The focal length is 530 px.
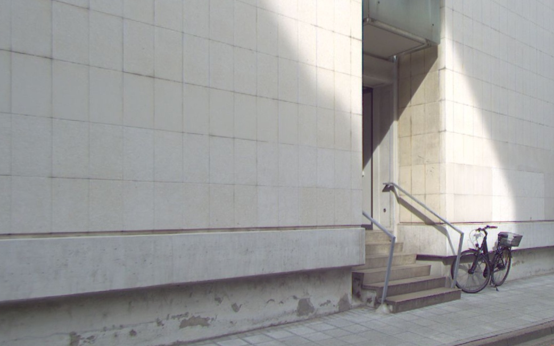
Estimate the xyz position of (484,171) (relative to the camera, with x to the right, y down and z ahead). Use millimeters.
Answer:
(3749, -31, 9134)

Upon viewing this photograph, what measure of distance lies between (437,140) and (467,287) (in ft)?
7.98

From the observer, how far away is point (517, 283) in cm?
921

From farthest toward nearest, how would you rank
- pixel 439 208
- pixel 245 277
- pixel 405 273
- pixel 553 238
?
pixel 553 238, pixel 439 208, pixel 405 273, pixel 245 277

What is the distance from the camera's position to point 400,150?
30.6 ft

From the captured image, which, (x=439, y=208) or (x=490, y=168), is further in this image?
(x=490, y=168)

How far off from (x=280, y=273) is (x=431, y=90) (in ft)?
14.0

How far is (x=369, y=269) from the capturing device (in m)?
7.47

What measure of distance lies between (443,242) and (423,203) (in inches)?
28.6

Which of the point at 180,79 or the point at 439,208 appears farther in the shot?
the point at 439,208

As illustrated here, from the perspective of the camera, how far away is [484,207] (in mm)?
9057

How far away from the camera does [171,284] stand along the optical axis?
5.68m

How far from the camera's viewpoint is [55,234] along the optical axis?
5.02 m

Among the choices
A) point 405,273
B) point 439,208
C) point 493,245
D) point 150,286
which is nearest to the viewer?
point 150,286

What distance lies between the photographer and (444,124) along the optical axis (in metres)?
8.54

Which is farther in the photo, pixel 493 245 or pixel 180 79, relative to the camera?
pixel 493 245

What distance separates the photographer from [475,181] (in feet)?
29.3

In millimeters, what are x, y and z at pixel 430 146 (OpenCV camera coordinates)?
(2616, -445, 8763)

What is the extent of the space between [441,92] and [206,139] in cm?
450

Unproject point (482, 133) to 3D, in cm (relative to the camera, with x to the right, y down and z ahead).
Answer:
(367, -70, 909)

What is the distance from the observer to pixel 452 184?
336 inches

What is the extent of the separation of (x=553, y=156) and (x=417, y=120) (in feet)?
13.2

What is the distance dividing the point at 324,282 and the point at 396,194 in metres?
2.99
